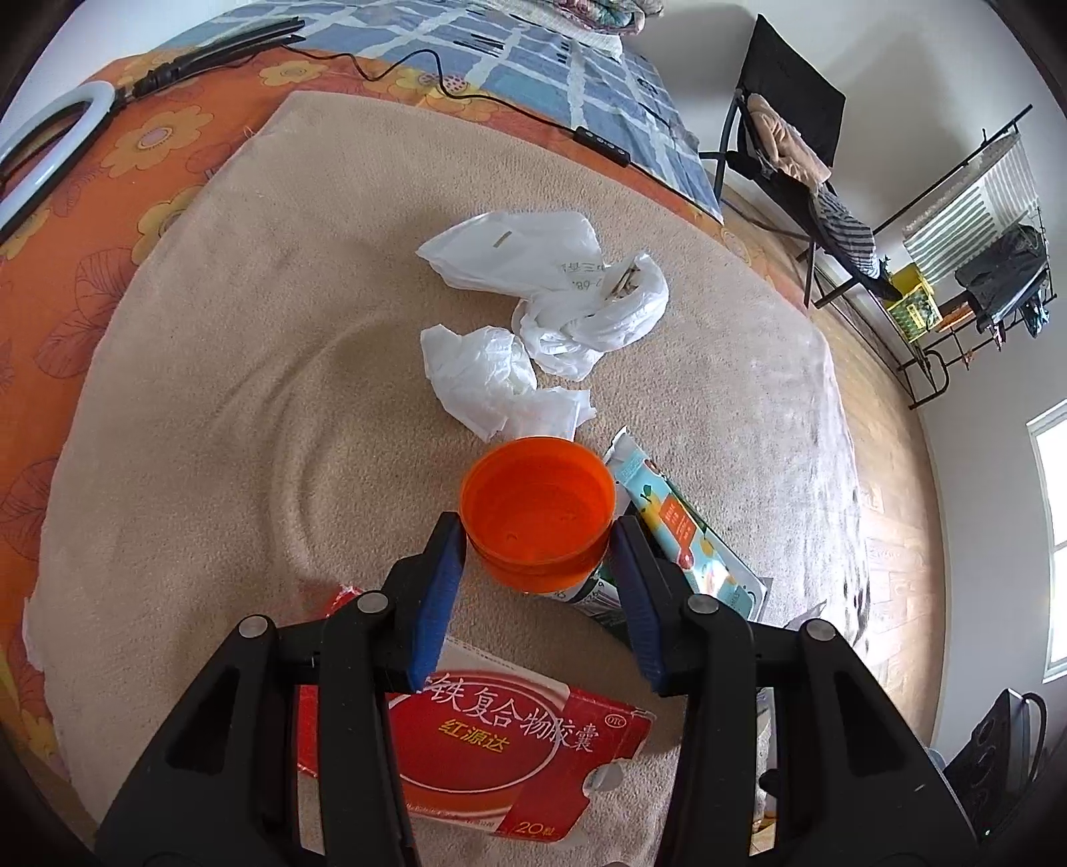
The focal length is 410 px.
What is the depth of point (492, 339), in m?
0.167
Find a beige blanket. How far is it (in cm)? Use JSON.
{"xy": [261, 447], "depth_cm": 13.9}
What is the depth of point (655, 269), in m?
0.189
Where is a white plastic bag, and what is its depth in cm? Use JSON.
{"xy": [483, 381], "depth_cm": 15.9}
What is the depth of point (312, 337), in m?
0.163
